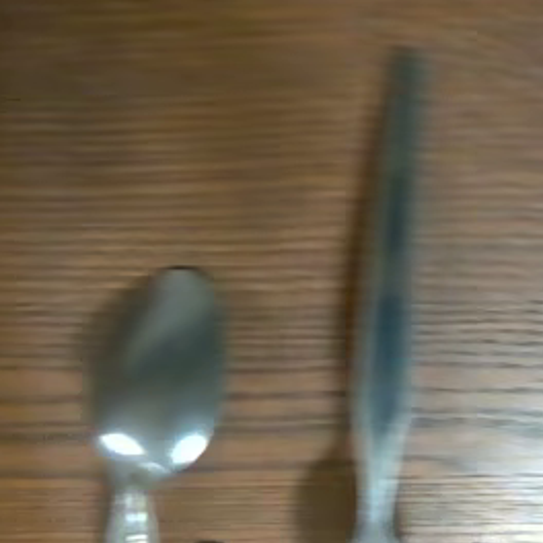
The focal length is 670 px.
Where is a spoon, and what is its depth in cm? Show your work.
Location: (161, 356)
Opposite edges: (97, 444), (206, 444)
Apparent size = 206 − 97 = 109 px
Real size ≈ 2.5 cm
Distance from the camera = focal length × real size / apparent size = 670 × 2.5 / 109 = 15.4 cm
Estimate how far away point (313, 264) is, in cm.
14.2
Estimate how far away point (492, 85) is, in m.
0.129
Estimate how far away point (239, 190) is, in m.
0.136
